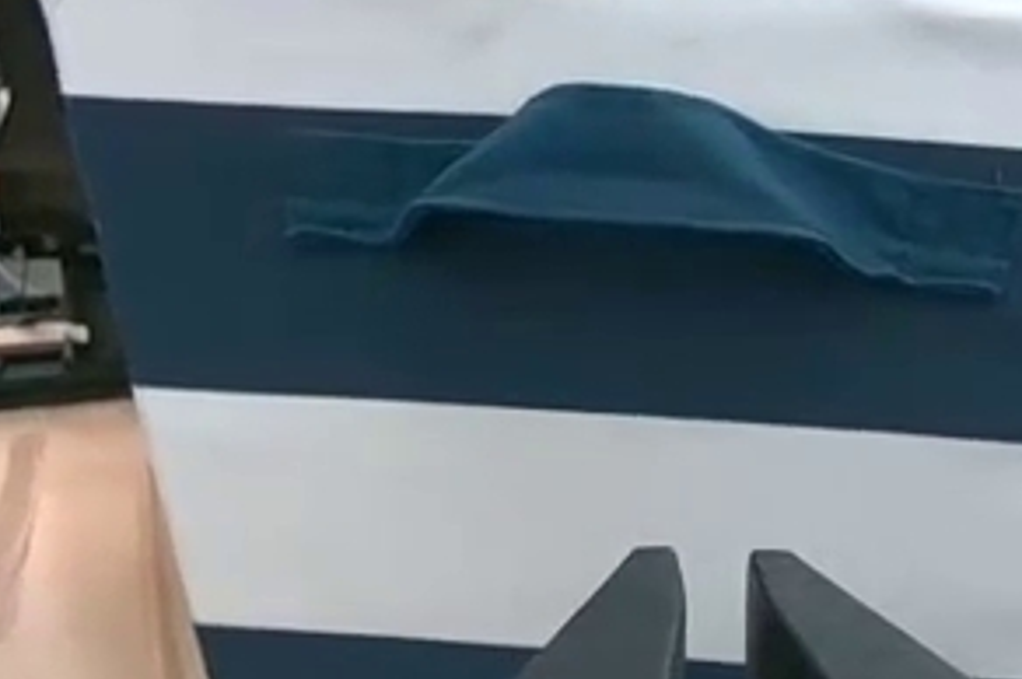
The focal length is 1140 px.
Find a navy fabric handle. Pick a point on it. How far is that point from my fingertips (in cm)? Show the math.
Where the fingertips would meet: pixel (742, 618), depth ≈ 10.9 cm
Navy fabric handle: pixel (659, 166), depth ≈ 21.0 cm
Ahead = object depth - fingertip depth = 21.0 - 10.9 = 10.1 cm
Right of the fingertips ≈ -0.5 cm
Down from the fingertips ≈ -6.6 cm
Straight-line distance = √(ahead² + right² + down²) = √(10.1² + (-0.5)² + (-6.6)²) = 12.1 cm
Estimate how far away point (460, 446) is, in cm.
26.1
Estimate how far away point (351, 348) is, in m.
0.251
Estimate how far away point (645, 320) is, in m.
0.246
